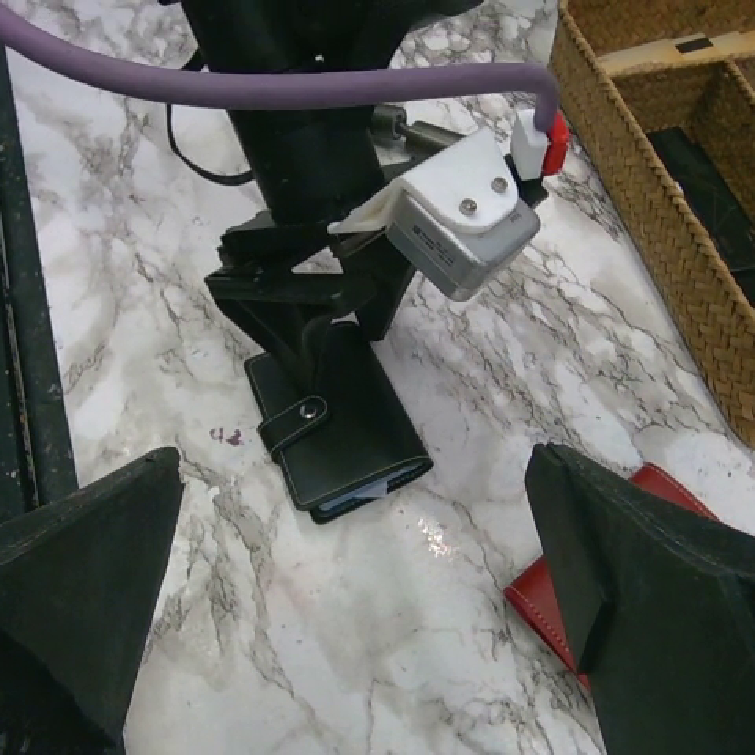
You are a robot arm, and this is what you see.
Question: For this image, determine the depth of the credit cards @ (375, 491). (Unit: millimeters)
Answer: 332 millimeters

Question: What left-right shift would put the TCP in line with the credit cards @ (375, 491)? (Unit: millimeters)
Answer: Right: 2 millimeters

